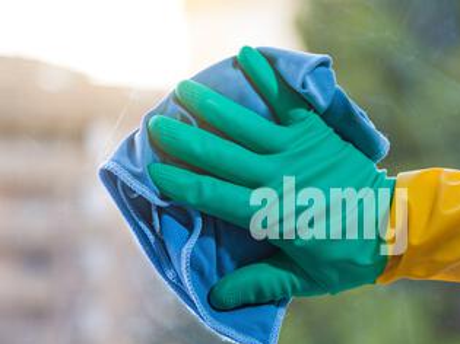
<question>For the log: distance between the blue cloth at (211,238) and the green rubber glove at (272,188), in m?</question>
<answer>0.071</answer>
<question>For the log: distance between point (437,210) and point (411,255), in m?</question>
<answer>0.040</answer>
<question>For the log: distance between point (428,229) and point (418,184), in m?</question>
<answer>0.037</answer>
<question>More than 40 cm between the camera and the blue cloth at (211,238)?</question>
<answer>yes</answer>
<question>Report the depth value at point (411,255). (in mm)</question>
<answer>987</answer>
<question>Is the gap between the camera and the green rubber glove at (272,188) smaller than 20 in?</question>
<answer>no</answer>
